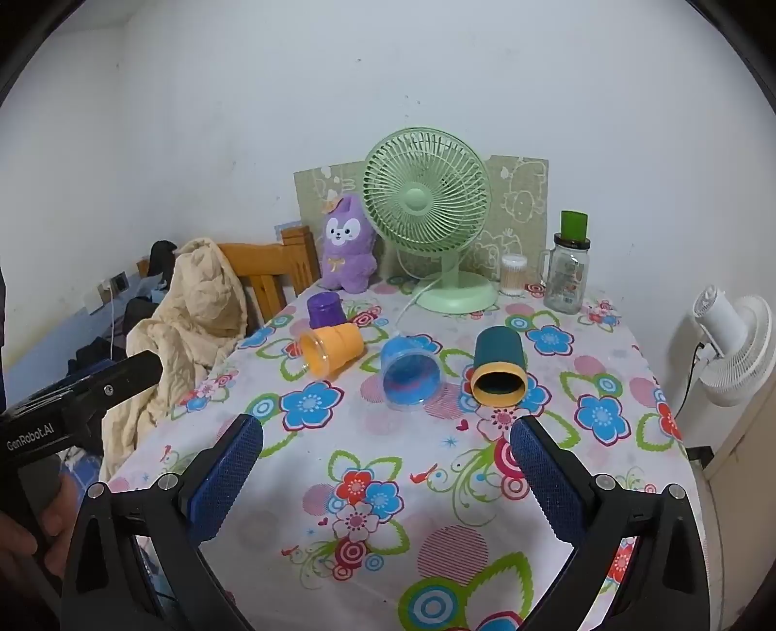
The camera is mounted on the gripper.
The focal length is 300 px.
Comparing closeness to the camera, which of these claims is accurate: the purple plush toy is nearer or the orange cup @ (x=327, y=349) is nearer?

the orange cup is nearer

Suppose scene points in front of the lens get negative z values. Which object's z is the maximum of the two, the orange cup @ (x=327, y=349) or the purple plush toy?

the orange cup

